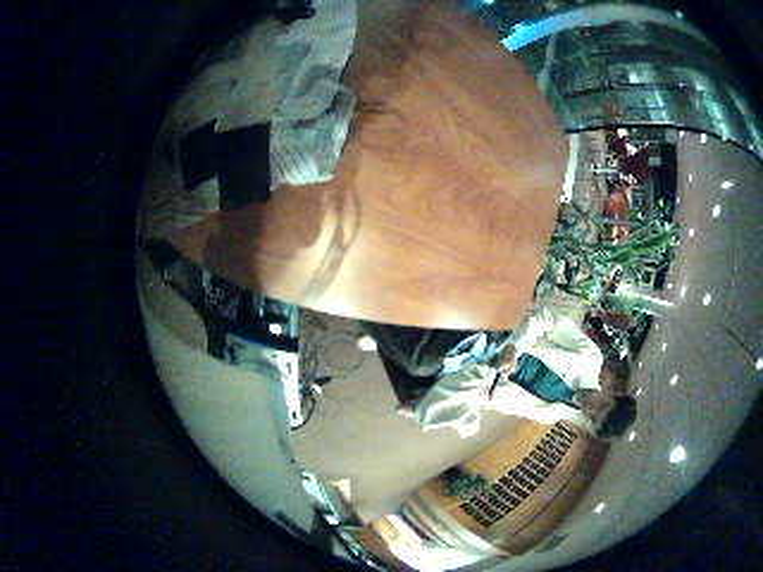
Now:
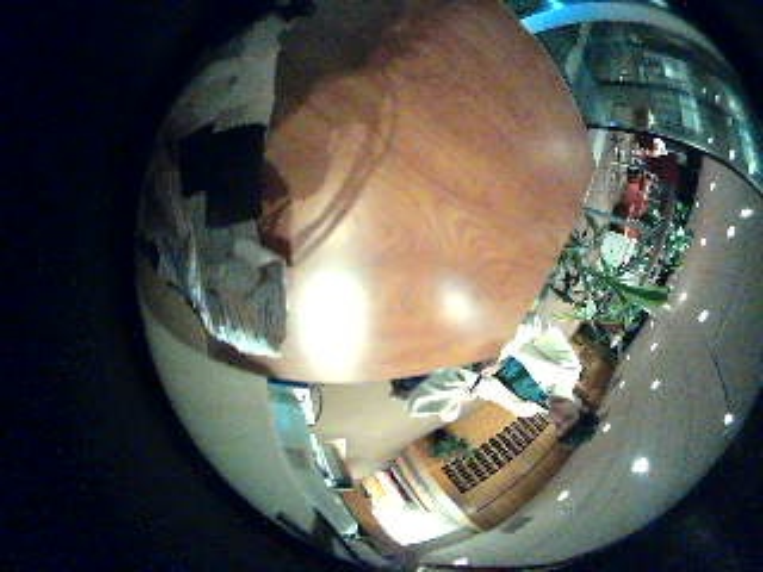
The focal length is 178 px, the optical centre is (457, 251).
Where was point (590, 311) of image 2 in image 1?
[597, 294]
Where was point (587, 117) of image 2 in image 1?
[560, 124]
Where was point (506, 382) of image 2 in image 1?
[526, 386]
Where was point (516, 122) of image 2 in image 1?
[501, 92]
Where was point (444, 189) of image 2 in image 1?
[459, 116]
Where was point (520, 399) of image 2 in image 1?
[545, 401]
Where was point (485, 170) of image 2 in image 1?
[485, 114]
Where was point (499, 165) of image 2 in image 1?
[494, 114]
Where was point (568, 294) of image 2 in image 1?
[571, 285]
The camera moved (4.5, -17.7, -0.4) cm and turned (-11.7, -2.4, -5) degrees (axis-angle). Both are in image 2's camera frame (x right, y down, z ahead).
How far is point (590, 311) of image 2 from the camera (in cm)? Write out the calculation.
In image 1: (597, 294)
Lens distortion: too large to triangulate
Depth by eye: about 71.7 cm
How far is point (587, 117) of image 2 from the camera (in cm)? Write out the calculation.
In image 1: (560, 124)
Lens distortion: too large to triangulate
Depth by eye: about 66.7 cm
